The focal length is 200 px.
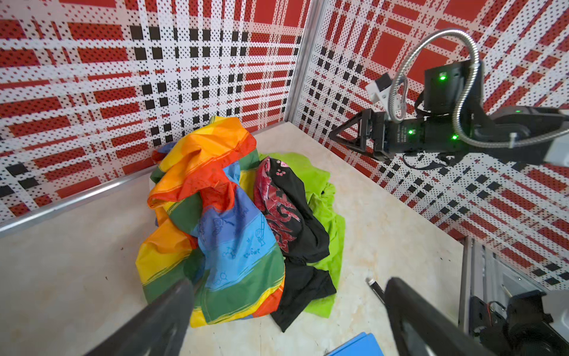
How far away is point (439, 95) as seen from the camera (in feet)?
0.953

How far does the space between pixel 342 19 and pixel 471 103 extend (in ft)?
1.615

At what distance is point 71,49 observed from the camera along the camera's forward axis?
1.023 ft

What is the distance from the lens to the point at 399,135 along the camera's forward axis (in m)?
0.337

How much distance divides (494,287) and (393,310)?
0.674 metres

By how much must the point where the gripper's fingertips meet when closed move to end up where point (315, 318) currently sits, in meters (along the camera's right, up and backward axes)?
(0.051, -0.192, -0.269)

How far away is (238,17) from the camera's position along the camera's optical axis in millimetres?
476

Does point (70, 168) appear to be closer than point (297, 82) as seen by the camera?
Yes

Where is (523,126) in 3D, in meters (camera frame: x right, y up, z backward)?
(0.280, 0.055, -0.236)

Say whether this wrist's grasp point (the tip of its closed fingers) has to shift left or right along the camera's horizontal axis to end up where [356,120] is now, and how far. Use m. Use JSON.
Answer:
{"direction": "right", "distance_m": 0.120}

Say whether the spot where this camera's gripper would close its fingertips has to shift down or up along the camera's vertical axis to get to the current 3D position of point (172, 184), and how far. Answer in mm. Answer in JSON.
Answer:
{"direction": "up", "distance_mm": 40}

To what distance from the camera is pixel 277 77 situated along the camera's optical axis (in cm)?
70.0

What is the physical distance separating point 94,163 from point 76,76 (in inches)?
7.05

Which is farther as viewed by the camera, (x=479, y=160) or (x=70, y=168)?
(x=479, y=160)

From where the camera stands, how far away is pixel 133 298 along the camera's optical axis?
31.7 cm

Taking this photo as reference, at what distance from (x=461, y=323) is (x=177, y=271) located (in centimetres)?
57.5

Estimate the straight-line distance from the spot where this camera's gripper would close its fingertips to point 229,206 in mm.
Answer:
215

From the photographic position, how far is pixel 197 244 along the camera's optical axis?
0.295 meters

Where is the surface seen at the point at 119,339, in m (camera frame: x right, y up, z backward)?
(-0.052, -0.047, -0.061)

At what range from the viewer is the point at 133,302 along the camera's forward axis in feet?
1.030

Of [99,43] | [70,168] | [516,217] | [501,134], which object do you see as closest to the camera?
[501,134]

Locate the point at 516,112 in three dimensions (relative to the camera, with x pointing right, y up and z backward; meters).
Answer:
(0.287, 0.074, -0.248)

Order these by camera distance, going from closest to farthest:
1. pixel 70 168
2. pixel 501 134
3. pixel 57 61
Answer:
pixel 501 134 < pixel 57 61 < pixel 70 168

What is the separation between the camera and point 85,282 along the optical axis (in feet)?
1.036

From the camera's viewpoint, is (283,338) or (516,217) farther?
(516,217)

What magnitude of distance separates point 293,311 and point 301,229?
0.437 ft

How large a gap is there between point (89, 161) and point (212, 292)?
0.403 m
